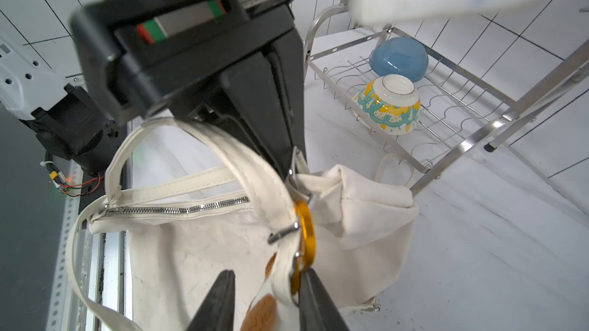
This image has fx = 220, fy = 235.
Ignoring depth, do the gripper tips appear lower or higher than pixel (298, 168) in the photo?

lower

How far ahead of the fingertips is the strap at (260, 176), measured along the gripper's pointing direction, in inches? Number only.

0.6

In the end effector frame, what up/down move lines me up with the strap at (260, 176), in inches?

up 1.5

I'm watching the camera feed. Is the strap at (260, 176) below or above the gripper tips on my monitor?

above

